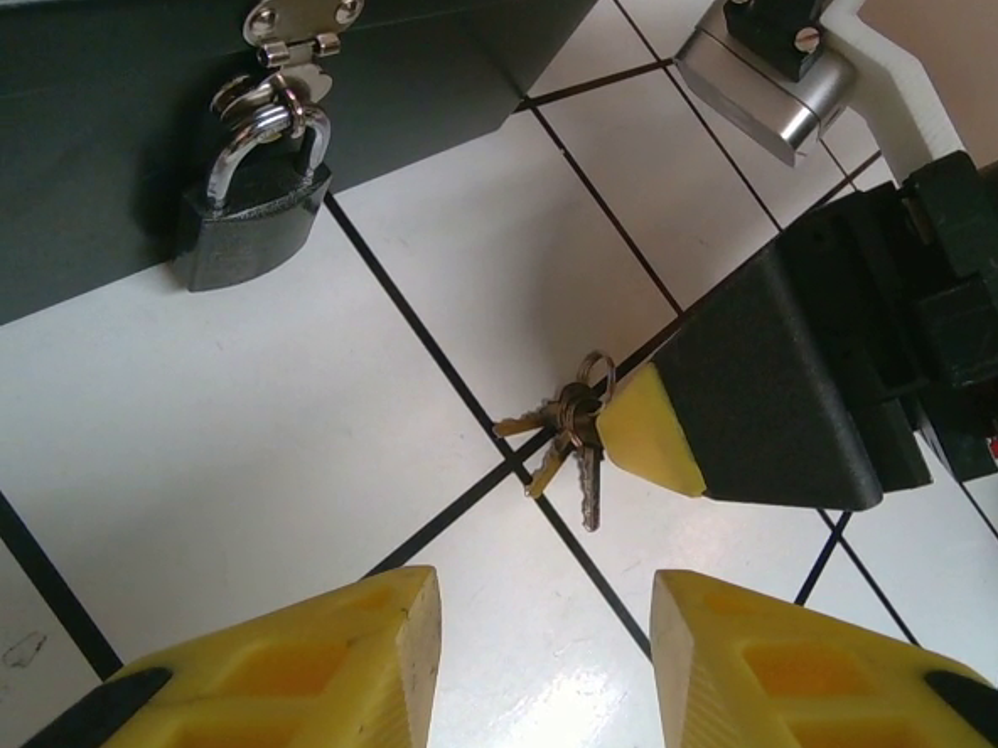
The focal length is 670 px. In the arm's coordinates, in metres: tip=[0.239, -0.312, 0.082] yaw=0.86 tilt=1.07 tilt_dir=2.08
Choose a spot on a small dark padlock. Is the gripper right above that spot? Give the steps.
Small dark padlock: pixel (253, 203)
Spot straight below the gripper: (365, 644)
Gap right in the picture ≈ -0.048 m
Gap up in the picture ≈ 0.077 m
Picture right, in the arm's axes = (cos(yaw), sin(yaw)) = (cos(0.86), sin(0.86)) = (0.652, 0.758)
Picture up, in the arm's axes = (-sin(yaw), cos(yaw)) = (-0.758, 0.652)
Move = gap right * picture right + gap up * picture up = -0.048 * (0.652, 0.758) + 0.077 * (-0.758, 0.652) = (-0.090, 0.014) m
New position = tip + move = (0.239, -0.312) + (-0.090, 0.014) = (0.149, -0.298) m
Distance to move = sqrt((-0.090)^2 + 0.014^2) = 0.091 m
Lined up (within 0.02 m)? 0.091 >= 0.02, so no
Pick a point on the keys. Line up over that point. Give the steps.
Keys: pixel (574, 438)
Spot straight below the gripper: (365, 644)
Gap right in the picture ≈ 0.055 m
Gap up in the picture ≈ 0.059 m
Picture right, in the arm's axes = (cos(yaw), sin(yaw)) = (cos(0.86), sin(0.86)) = (0.652, 0.758)
Picture up, in the arm's axes = (-sin(yaw), cos(yaw)) = (-0.758, 0.652)
Move = gap right * picture right + gap up * picture up = 0.055 * (0.652, 0.758) + 0.059 * (-0.758, 0.652) = (-0.009, 0.080) m
New position = tip + move = (0.239, -0.312) + (-0.009, 0.080) = (0.230, -0.232) m
Distance to move = sqrt((-0.009)^2 + 0.080^2) = 0.081 m
Lined up already (within 0.02 m)? 0.081 >= 0.02, so no
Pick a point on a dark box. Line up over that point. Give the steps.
Dark box: pixel (135, 51)
Spot straight below the gripper: (365, 644)
Gap right in the picture ≈ -0.070 m
Gap up in the picture ≈ 0.065 m
Picture right, in the arm's axes = (cos(yaw), sin(yaw)) = (cos(0.86), sin(0.86)) = (0.652, 0.758)
Picture up, in the arm's axes = (-sin(yaw), cos(yaw)) = (-0.758, 0.652)
Move = gap right * picture right + gap up * picture up = -0.070 * (0.652, 0.758) + 0.065 * (-0.758, 0.652) = (-0.095, -0.011) m
New position = tip + move = (0.239, -0.312) + (-0.095, -0.011) = (0.144, -0.323) m
Distance to move = sqrt((-0.095)^2 + (-0.011)^2) = 0.096 m
Lined up already (within 0.02 m)? 0.096 >= 0.02, so no
